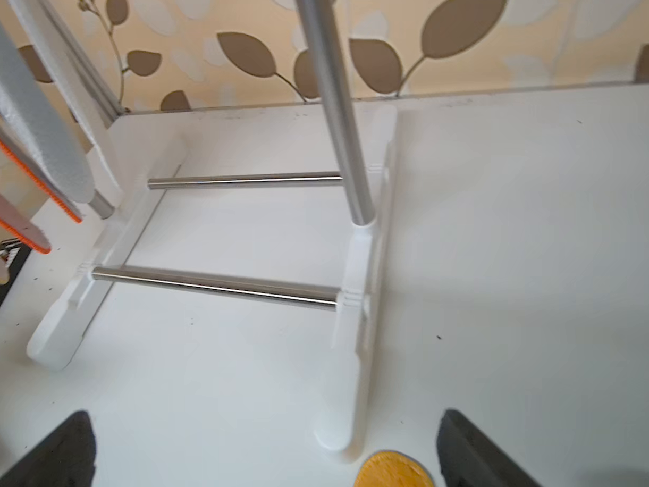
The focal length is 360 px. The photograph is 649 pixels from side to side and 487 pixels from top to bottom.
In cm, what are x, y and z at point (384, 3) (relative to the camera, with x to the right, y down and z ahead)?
(7.4, -29.5, 48.3)

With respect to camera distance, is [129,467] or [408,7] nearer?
[129,467]

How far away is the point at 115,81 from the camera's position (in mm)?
715

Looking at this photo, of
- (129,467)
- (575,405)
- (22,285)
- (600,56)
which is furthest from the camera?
(22,285)

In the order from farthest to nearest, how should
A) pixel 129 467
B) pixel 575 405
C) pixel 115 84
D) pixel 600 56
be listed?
pixel 115 84
pixel 600 56
pixel 129 467
pixel 575 405

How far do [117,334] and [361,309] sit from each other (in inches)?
12.38

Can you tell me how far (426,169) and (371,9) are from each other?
8.71 inches

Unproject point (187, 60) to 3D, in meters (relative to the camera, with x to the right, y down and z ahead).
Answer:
(-0.258, -0.322, 0.627)

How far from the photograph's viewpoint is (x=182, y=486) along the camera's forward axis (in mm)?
313

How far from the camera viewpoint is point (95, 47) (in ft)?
2.161

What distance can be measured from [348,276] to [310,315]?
0.205 ft

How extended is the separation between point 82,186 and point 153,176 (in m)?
0.168

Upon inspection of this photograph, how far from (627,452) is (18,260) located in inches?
30.81

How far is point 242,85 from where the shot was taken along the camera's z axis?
0.637 m

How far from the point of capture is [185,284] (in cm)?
44.0

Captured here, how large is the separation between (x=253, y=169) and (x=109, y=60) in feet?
1.478

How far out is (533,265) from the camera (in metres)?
0.365

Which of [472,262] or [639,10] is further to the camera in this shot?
[639,10]

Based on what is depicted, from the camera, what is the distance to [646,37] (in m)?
0.450

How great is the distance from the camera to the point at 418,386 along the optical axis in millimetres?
325

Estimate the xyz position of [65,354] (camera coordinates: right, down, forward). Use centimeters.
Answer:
(-33.1, 13.3, 40.9)

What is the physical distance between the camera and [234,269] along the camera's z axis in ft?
1.442

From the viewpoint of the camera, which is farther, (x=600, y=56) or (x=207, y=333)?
(x=600, y=56)
